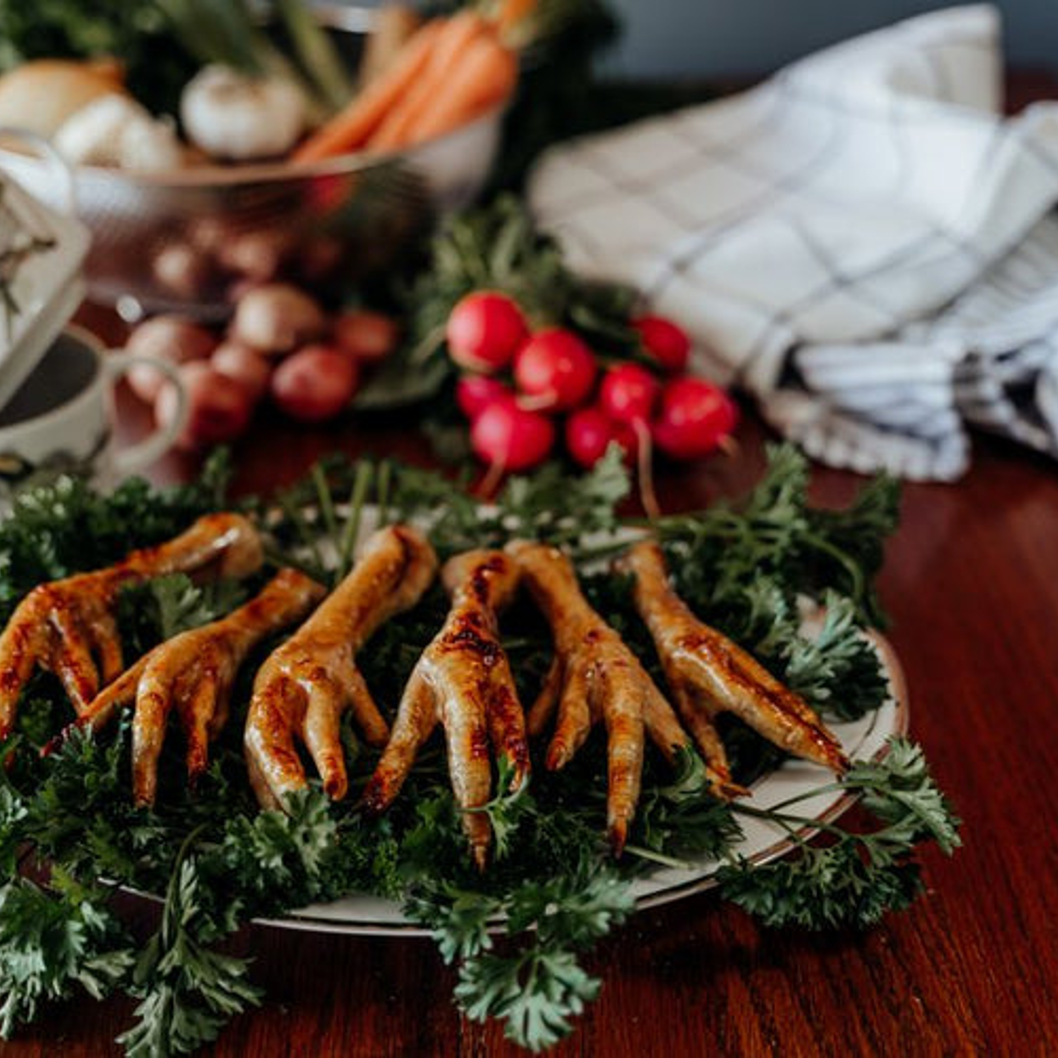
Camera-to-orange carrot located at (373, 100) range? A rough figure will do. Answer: 118 centimeters
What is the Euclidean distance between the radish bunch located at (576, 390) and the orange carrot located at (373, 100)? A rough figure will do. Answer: 27 centimeters
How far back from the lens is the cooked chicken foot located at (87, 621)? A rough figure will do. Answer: 77 centimeters
